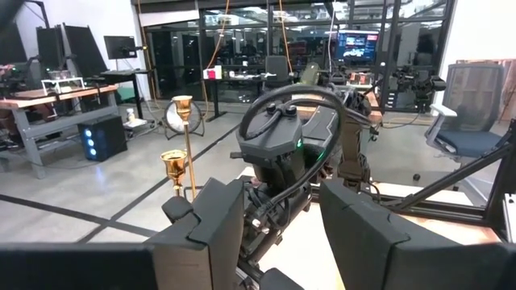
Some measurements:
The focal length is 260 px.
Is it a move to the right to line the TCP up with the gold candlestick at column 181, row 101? No.
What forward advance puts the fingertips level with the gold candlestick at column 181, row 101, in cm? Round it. Approximately 33 cm.
